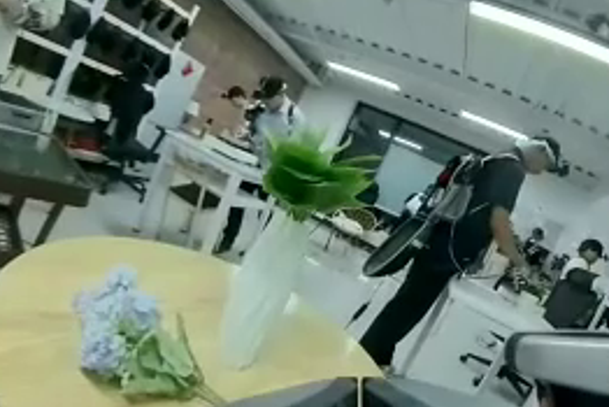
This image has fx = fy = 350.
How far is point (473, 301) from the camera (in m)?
1.45
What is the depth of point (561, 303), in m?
2.54
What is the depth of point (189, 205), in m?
2.28
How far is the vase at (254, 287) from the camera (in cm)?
42.8
